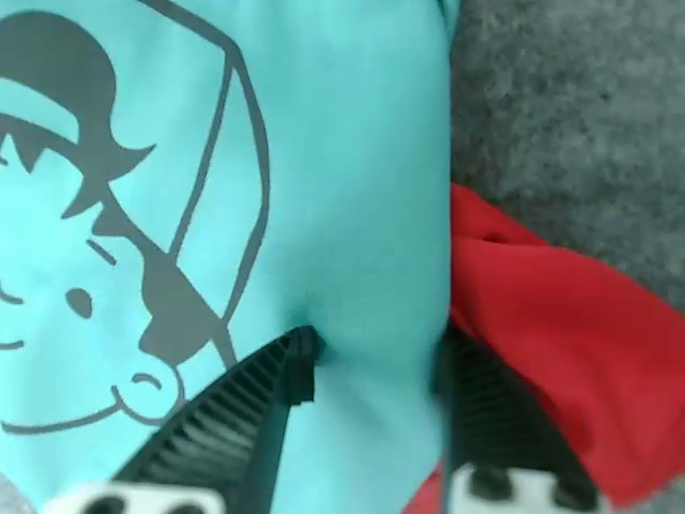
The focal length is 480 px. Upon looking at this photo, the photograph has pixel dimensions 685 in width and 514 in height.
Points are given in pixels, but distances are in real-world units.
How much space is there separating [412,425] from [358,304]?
3.4 centimetres

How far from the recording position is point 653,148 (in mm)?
137

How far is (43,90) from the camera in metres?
0.13

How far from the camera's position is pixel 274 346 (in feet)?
0.38

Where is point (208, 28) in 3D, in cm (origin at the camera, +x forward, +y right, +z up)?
(12.7, -3.5, 6.0)

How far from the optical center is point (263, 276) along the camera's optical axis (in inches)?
4.67

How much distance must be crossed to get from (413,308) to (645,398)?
67 mm

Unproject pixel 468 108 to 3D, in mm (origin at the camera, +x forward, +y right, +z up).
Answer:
(144, 38, 44)

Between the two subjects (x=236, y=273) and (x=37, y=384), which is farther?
(x=37, y=384)

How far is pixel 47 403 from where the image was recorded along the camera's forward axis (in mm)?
145

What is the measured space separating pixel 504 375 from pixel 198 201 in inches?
3.28

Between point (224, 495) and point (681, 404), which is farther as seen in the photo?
point (681, 404)

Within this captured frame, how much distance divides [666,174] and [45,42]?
176 mm

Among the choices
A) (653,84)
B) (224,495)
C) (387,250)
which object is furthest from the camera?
(653,84)

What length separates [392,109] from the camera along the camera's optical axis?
0.375ft

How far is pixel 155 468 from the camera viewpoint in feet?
0.27

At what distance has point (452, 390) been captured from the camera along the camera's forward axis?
10.0cm

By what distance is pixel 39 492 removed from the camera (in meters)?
0.15

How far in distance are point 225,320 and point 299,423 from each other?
3.3cm

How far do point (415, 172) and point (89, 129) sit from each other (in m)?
0.09

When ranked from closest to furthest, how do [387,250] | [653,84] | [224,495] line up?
[224,495]
[387,250]
[653,84]

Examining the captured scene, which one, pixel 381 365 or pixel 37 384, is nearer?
pixel 381 365

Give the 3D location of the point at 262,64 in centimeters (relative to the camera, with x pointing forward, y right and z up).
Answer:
(12.2, -2.0, 4.9)
